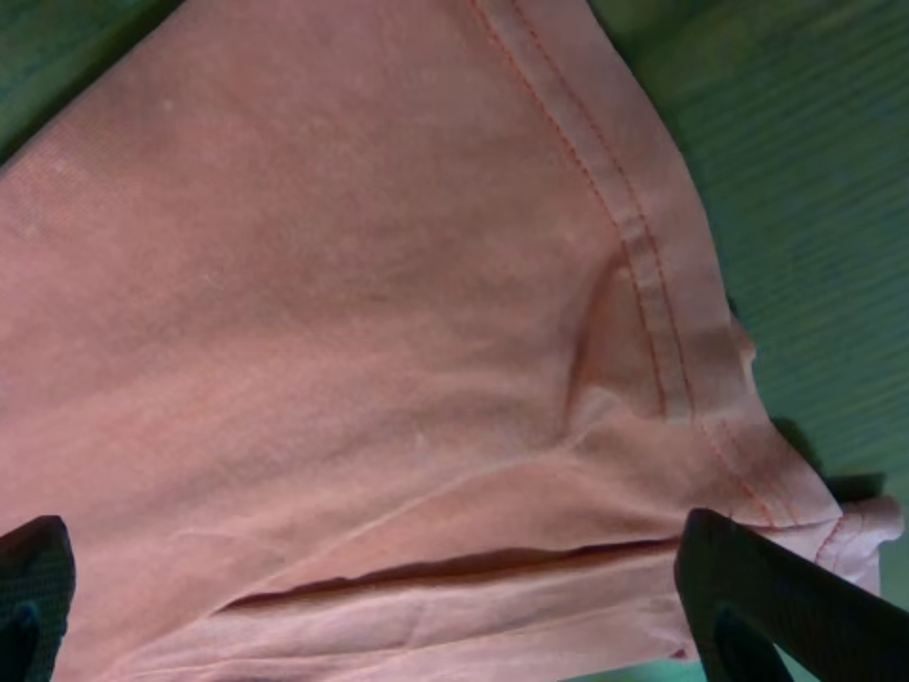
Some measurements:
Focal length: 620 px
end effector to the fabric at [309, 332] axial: 8 cm
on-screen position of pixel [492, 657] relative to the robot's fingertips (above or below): below
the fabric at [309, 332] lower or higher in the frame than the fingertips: higher
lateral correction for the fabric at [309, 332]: left
